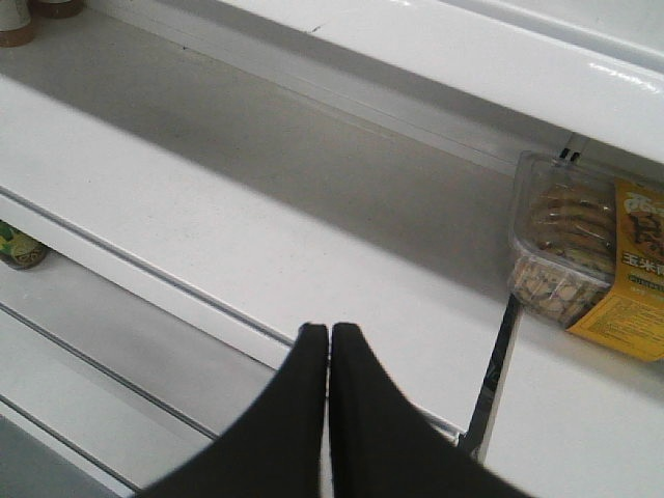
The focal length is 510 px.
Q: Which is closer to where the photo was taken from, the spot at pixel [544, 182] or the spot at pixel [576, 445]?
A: the spot at pixel [576, 445]
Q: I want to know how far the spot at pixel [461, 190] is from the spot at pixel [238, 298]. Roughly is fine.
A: 296 mm
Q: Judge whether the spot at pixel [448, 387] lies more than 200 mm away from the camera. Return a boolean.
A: true
